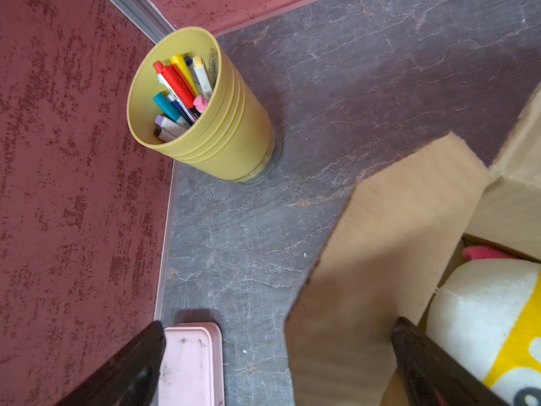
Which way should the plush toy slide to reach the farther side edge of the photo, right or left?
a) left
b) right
a)
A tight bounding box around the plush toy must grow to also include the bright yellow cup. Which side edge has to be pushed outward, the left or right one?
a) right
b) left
b)
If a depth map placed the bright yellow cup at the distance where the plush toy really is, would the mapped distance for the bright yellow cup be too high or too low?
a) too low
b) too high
a)
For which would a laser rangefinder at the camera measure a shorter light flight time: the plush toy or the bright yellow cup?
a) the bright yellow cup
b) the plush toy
b)
